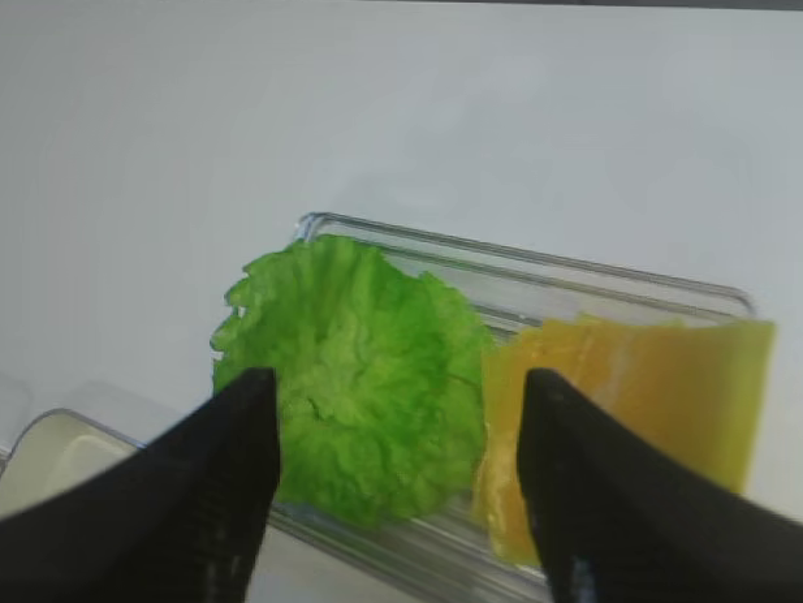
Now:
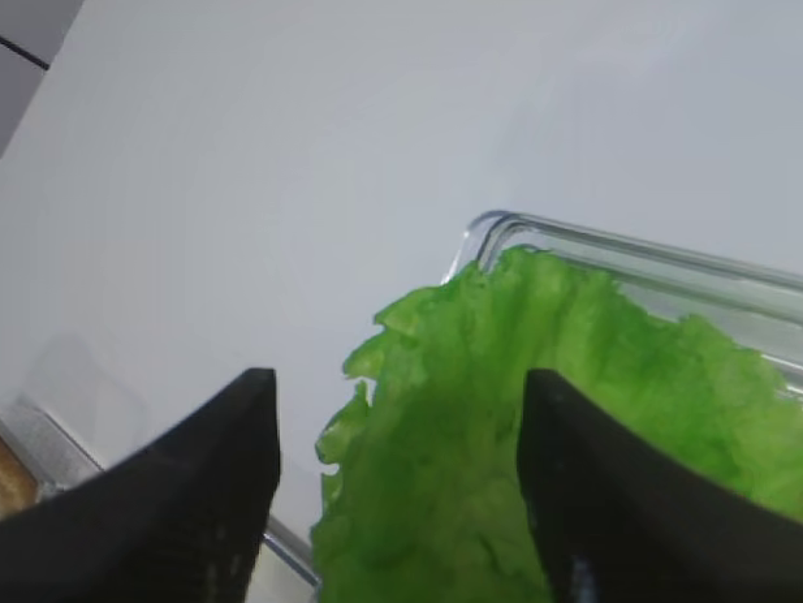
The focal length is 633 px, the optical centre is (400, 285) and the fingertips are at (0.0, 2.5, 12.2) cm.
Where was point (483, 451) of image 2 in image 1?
[308, 346]
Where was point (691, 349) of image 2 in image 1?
[424, 289]
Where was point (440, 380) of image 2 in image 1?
[283, 305]
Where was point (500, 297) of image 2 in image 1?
[316, 259]
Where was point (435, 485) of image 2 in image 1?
[280, 364]
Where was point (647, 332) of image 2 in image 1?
[401, 282]
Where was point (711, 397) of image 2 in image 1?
[433, 314]
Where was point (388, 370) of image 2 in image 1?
[253, 299]
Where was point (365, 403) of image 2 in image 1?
[238, 318]
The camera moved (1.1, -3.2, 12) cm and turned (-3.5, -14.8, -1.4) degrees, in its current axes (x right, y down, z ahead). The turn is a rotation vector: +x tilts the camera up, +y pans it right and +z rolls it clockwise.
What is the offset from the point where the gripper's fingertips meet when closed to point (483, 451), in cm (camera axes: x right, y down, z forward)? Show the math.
Same point in image 1: (308, 346)
Lens distortion: small
With the camera's turn undone = (308, 346) rotated by (3.5, 14.8, 1.4) degrees = (472, 307)
Shift in y = 307 - 451 = -144 px
Pixels from centre = 307 - 285 = 22 px
Depth = (focal length · move down - pixels from centre · move ahead) / shift = (633 · (-3.2) - 22 · 12) / (-144) = (-2025.6 - 264) / (-144) = -2289.6 / (-144) = 15.9 cm
Right of the camera = (x - centre x) · depth / focal length = (483 - 400) · 15.9 / 633 = 2.1 cm
Down from the camera = (y - centre y) · depth / focal length = (451 - 285) · 15.9 / 633 = 4.2 cm
From the fingertips = (right, down, depth) - fingertips = (2.1, 4.2, 15.9) - (0.0, 2.5, 12.2) = (2.1, 1.7, 3.7) cm
Between the fingers? no
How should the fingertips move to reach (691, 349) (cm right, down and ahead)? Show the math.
Same point in image 1: (424, 289)
Lens distortion: small
With the camera's turn undone = (424, 289) rotated by (3.5, 14.8, 1.4) degrees = (594, 252)
Shift in x = 594 - 691 = -97 px
Pixels from centre = 594 - 400 = 194 px
Depth = (focal length · move right - pixels from centre · move ahead) / shift = (633 · 1.1 - 194 · 12) / (-97) = (696.3 - 2328) / (-97) = -1631.7 / (-97) = 16.8 cm
Right of the camera = (x - centre x) · depth / focal length = (691 - 400) · 16.8 / 633 = 7.7 cm
Down from the camera = (y - centre y) · depth / focal length = (349 - 285) · 16.8 / 633 = 1.7 cm
From the fingertips = (right, down, depth) - fingertips = (7.7, 1.7, 16.8) - (0.0, 2.5, 12.2) = (7.7, -0.8, 4.6) cm
Between the fingers? no
